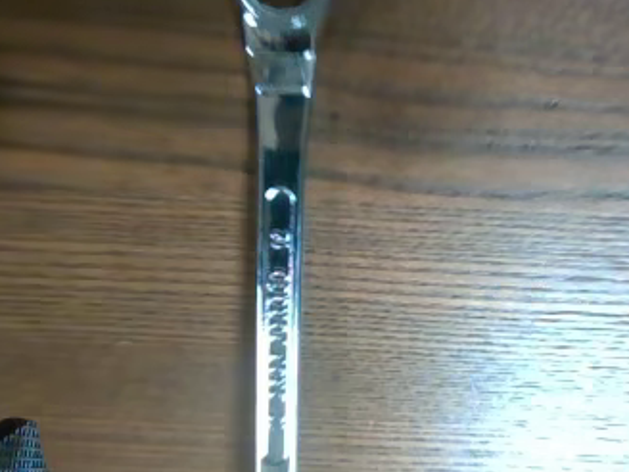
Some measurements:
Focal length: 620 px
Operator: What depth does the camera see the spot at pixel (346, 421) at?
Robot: The depth is 16.3 cm.
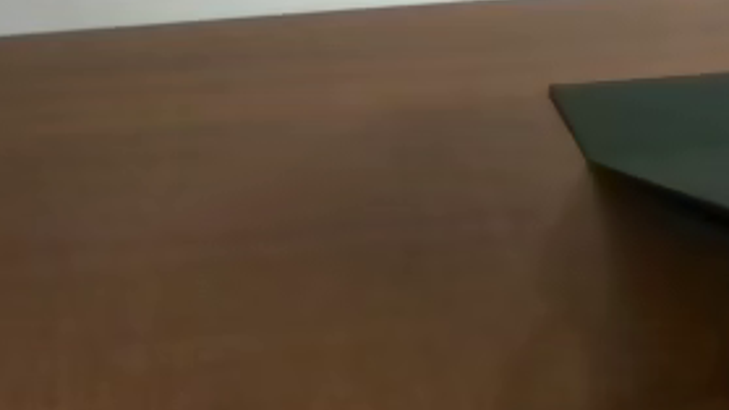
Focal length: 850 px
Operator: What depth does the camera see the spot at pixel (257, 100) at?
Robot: The depth is 51.2 cm.
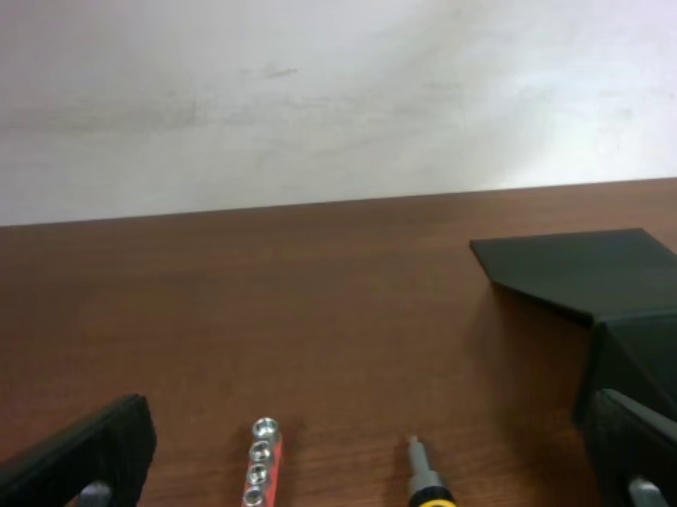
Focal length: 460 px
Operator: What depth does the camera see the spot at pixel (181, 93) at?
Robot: The depth is 56.4 cm.
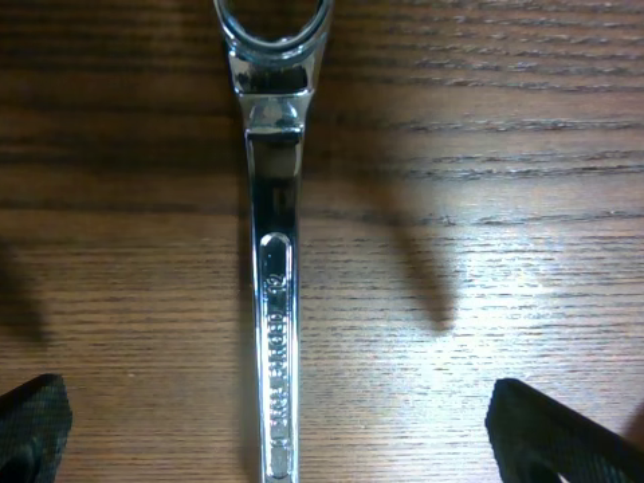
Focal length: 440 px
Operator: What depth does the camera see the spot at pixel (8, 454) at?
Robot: The depth is 7.0 cm.
